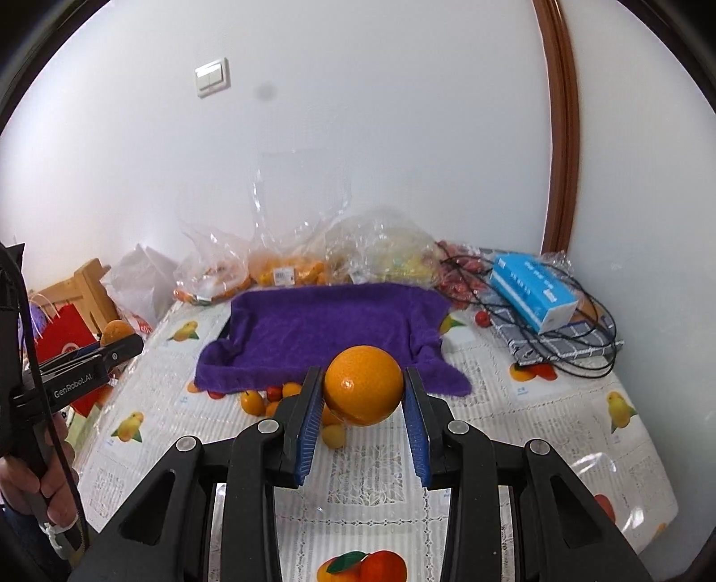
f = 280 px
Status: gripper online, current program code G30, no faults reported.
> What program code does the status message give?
Program code G30
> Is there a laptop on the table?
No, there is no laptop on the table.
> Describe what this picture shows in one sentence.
A black gripper holds an orange above a table with a fruit-patterned cover, where a purple cloth, small fruits, plastic bags, a blue box and a black cable are laid out against a white wall.
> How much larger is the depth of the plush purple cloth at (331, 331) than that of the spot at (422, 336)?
0.079 m
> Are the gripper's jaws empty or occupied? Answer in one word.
Occupied
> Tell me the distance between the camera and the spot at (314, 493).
0.237 m
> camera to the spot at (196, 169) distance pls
0.538 m
